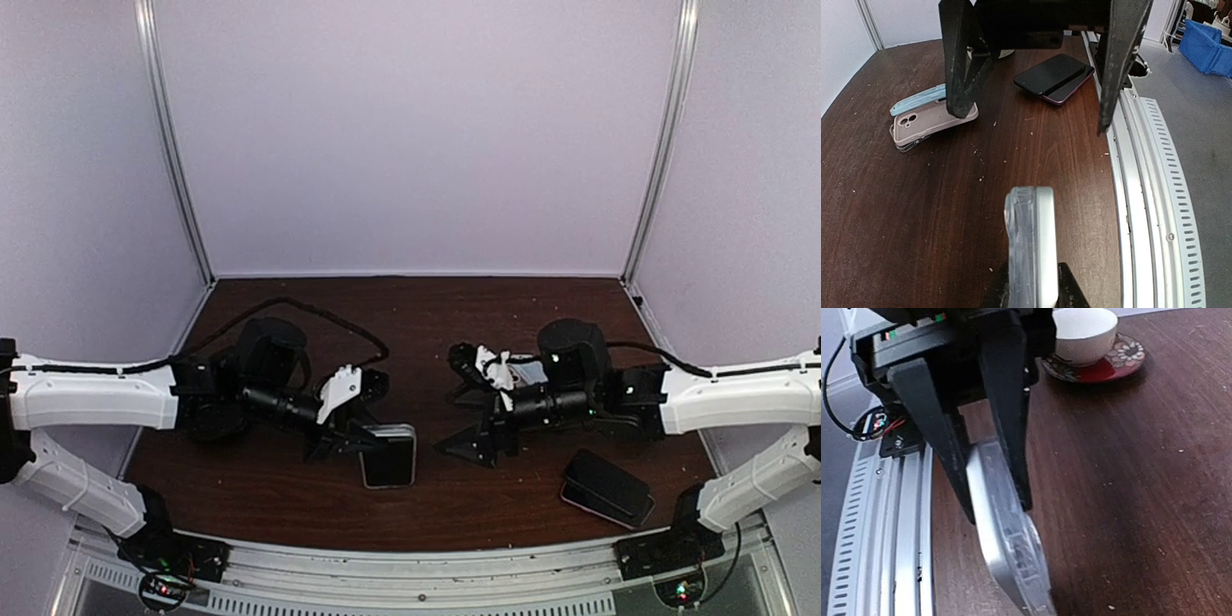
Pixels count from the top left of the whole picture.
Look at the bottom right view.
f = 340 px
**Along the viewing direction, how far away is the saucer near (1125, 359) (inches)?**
19.2

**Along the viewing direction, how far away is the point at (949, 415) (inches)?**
5.7

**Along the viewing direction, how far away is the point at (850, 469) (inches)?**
17.6

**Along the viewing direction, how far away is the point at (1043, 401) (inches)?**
18.3

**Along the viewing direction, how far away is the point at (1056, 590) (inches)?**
11.1

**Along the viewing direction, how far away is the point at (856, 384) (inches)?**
24.9

